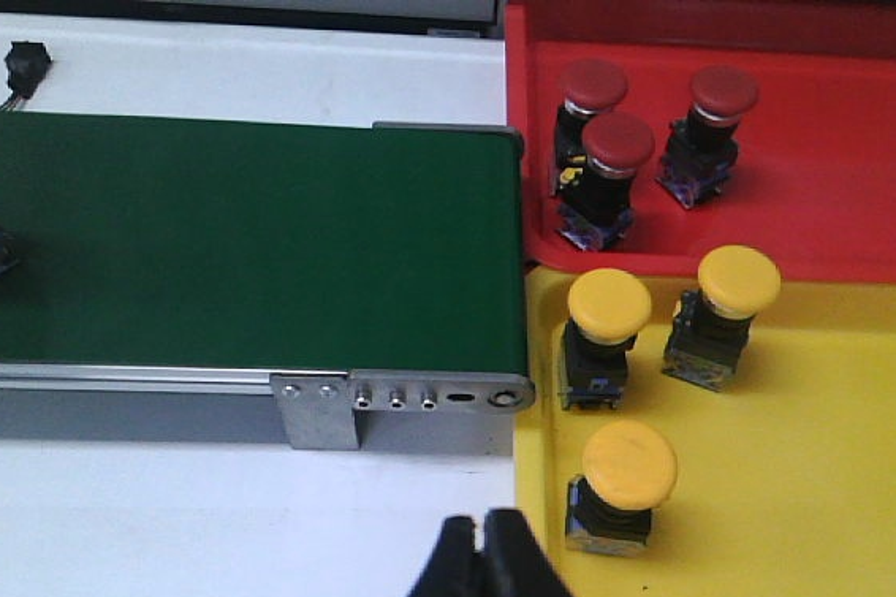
Question: Suppose the robot wants the red button seen at <596, 86> to leave its view as fast as possible. Should it rotate the camera left or right?
(A) left
(B) right
Answer: A

Question: If this photo were turned upside down, which would then appear higher in it: the yellow cap seen at <630, 463> or the red button seen at <596, 86>?
(A) the yellow cap
(B) the red button
Answer: A

Question: Would the red tray seen at <858, 182> be cut away before the middle if you cropped the photo bit by bit from its left side?
(A) yes
(B) no
Answer: B

